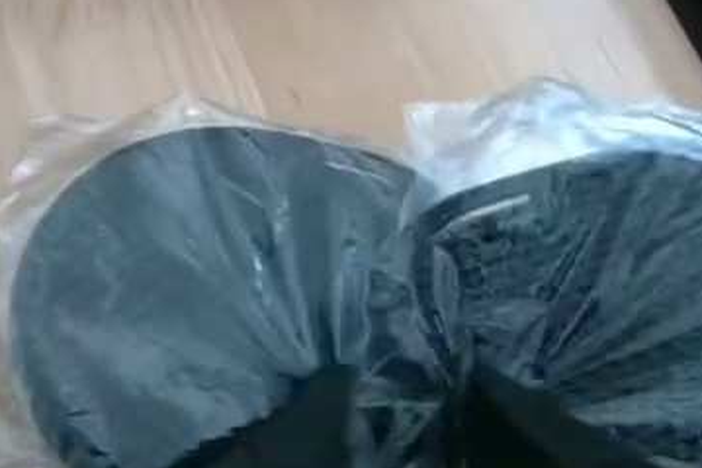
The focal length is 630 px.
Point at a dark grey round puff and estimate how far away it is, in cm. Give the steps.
Location: (198, 249)
Edge pixels: (27, 393), (378, 157)
Span in pixels = √((378 − 27)² + (393 − 157)²) = 423 px
Actual span ≈ 7.3 cm
Depth = focal length × actual span / span in pixels = 630 × 7.3 / 423 = 10.9 cm
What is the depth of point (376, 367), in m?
0.103
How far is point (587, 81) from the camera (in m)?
0.182
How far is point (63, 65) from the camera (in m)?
0.124
